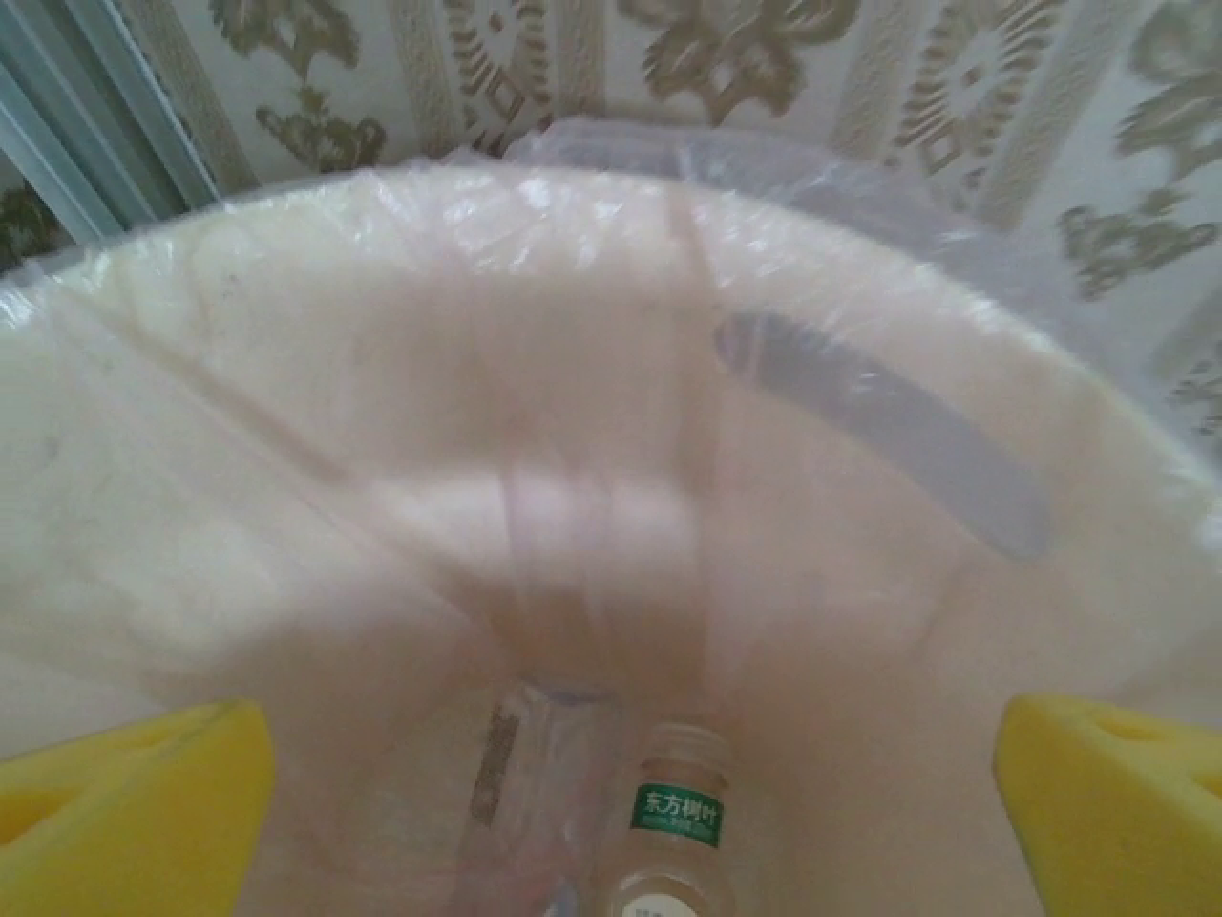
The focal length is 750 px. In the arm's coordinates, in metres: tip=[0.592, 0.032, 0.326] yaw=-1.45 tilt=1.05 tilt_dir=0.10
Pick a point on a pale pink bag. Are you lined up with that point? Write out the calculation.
Pale pink bag: pixel (573, 478)
Spot straight below the gripper: (614, 887)
Gap right in the picture ≈ -0.013 m
Gap up in the picture ≈ 0.105 m
Picture right, in the arm's axes = (cos(yaw), sin(yaw)) = (cos(-1.45), sin(-1.45)) = (0.121, -0.993)
Picture up, in the arm's axes = (-sin(yaw), cos(yaw)) = (0.993, 0.121)
Move = gap right × picture right + gap up × picture up = -0.013 × (0.121, -0.993) + 0.105 × (0.993, 0.121) = (0.103, 0.026) m
Goal = tip + move = (0.592, 0.032) + (0.103, 0.026) = (0.695, 0.058) m
Length of the move = √(0.103² + 0.026²) = 0.106 m
Lined up (within 0.02 m)? 0.106 ≥ 0.02, so no
